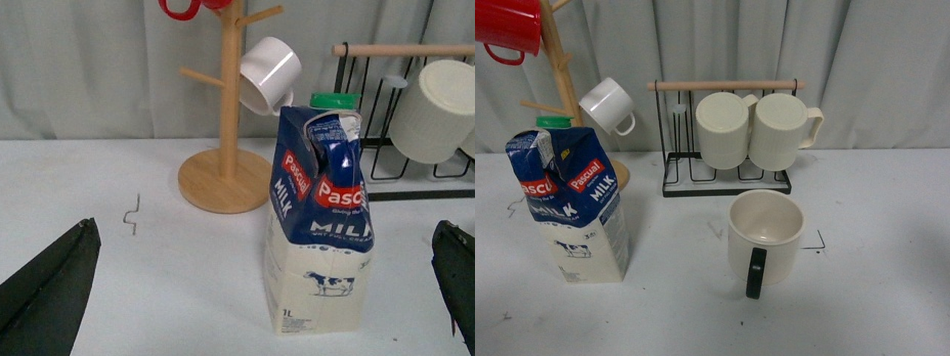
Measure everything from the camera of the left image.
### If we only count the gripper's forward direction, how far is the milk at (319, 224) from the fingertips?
0.128 meters

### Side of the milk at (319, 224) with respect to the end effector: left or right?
right

